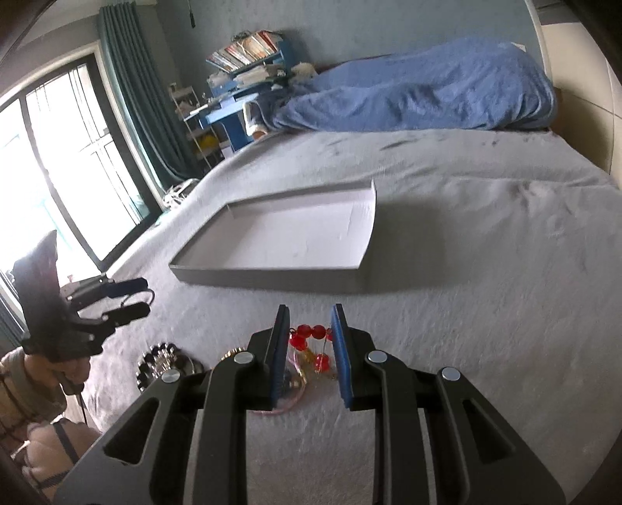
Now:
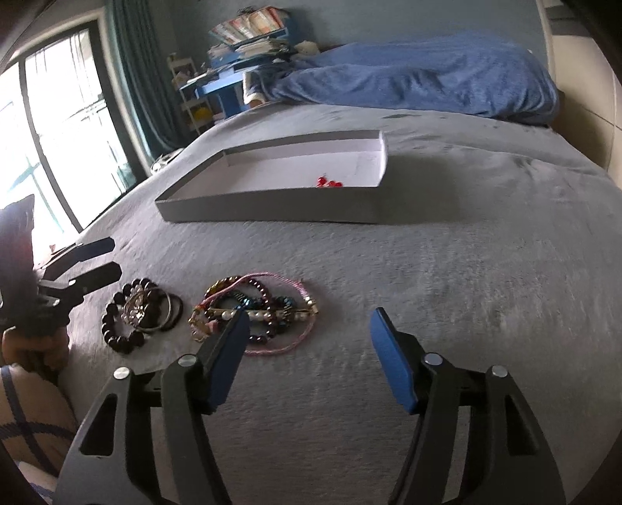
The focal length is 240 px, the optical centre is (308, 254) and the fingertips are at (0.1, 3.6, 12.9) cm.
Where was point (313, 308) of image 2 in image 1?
[303, 379]
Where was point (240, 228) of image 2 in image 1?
[246, 297]
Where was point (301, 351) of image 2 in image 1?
[294, 412]
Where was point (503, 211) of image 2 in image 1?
[489, 264]
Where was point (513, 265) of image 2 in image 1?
[485, 330]
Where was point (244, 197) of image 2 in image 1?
[246, 272]
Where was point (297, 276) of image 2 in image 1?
[292, 348]
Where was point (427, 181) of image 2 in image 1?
[416, 235]
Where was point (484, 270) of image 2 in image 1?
[454, 339]
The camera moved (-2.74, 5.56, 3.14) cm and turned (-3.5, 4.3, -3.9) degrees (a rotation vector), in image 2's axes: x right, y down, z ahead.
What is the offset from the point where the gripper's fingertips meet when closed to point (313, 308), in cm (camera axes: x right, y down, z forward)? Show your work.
Same point in image 1: (303, 379)
Lens distortion: too large to triangulate
Estimated depth ≈ 15.2 cm
Right of the camera = (x - centre x) · depth / focal length = (313 - 308) · 15.2 / 240 = 0.3 cm
Down from the camera = (y - centre y) · depth / focal length = (308 - 254) · 15.2 / 240 = 3.4 cm
From the fingertips = (right, down, depth) - fingertips = (0.3, 3.4, 15.2) - (0.1, 3.6, 12.9) = (0.2, -0.2, 2.3) cm
Between the fingers? no
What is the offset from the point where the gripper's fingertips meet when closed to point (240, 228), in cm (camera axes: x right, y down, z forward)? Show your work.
Same point in image 1: (246, 297)
Lens distortion: small
Without the rotation = (246, 297) rotated by (3.5, -4.3, 3.9) degrees = (225, 278)
Disparity in y = 278 - 228 = 50 px
Pixels from centre = 278 - 254 = 24 px
Depth = (focal length · move down - pixels from centre · move ahead) / disparity = (240 · 5.56 - 24 · 3.14) / 50 = (1334.4 - 75.36) / 50 = 1259.04 / 50 = 25.2 cm
Right of the camera = (x - centre x) · depth / focal length = (240 - 308) · 25.2 / 240 = -7.1 cm
Down from the camera = (y - centre y) · depth / focal length = (228 - 254) · 25.2 / 240 = -2.7 cm
From the fingertips = (right, down, depth) - fingertips = (-7.1, -2.7, 25.2) - (0.1, 3.6, 12.9) = (-7.2, -6.3, 12.3) cm
Between the fingers? no
